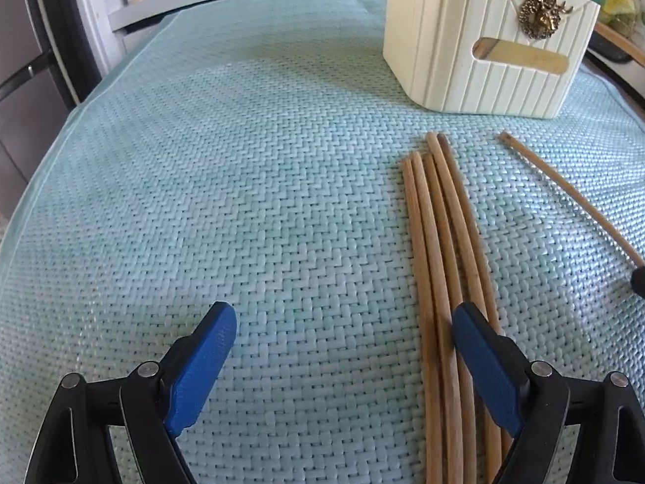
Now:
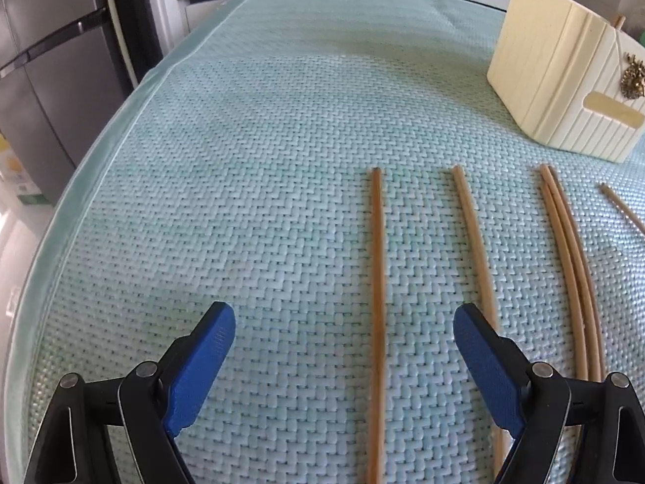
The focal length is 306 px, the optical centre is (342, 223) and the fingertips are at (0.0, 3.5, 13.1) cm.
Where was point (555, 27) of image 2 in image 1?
out of view
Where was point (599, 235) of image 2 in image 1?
[508, 203]
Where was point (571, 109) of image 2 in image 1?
[460, 63]
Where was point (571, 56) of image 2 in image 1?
[441, 2]
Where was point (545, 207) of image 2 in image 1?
[427, 179]
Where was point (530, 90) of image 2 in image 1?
[411, 53]
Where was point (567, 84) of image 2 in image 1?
[445, 35]
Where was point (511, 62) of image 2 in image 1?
[396, 31]
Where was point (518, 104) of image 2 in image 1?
[404, 72]
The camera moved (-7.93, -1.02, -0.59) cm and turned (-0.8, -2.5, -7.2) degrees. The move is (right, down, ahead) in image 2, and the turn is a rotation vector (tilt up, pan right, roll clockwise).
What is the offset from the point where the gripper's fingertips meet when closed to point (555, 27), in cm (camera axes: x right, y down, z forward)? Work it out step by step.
In image 1: out of view, so can't triangulate
Depth by eye ≈ 15.0 cm
Right of the camera ≈ 15.9 cm
Down from the camera ≈ -14.6 cm
From the fingertips = (right, down, depth) − fingertips = (15.9, -14.6, 15.0) − (0.0, 3.5, 13.1) = (15.9, -18.1, 1.9) cm
Would the fingertips close on that exact spot? no
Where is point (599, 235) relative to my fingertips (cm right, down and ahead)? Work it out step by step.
In image 1: (508, 203)
Lens distortion: too large to triangulate
Depth by eye ≈ 16.0 cm
Right of the camera ≈ 18.3 cm
Down from the camera ≈ 0.8 cm
From the fingertips = (right, down, depth) − fingertips = (18.3, 0.8, 16.0) − (0.0, 3.5, 13.1) = (18.3, -2.7, 2.9) cm
Would the fingertips close on that exact spot? no
